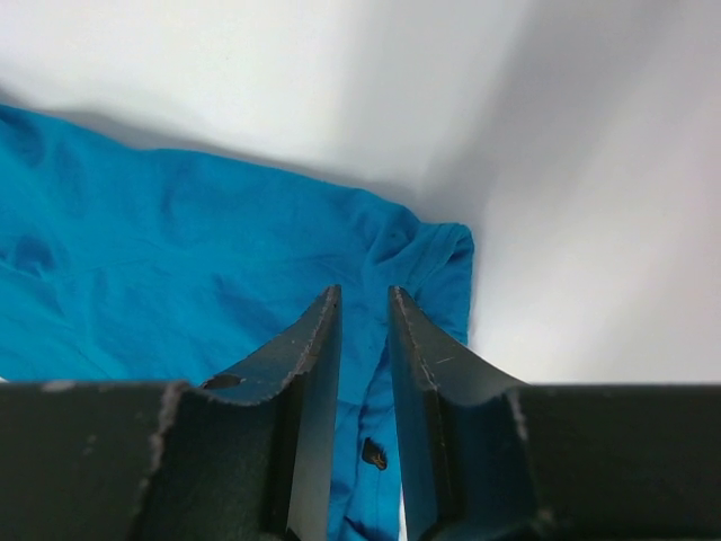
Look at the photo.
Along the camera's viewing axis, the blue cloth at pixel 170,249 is 8 inches out.
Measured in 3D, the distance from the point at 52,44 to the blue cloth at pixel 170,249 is 4 inches.
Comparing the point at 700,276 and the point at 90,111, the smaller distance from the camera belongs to the point at 700,276.
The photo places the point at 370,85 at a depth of 7 inches.
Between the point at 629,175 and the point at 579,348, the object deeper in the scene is the point at 579,348.
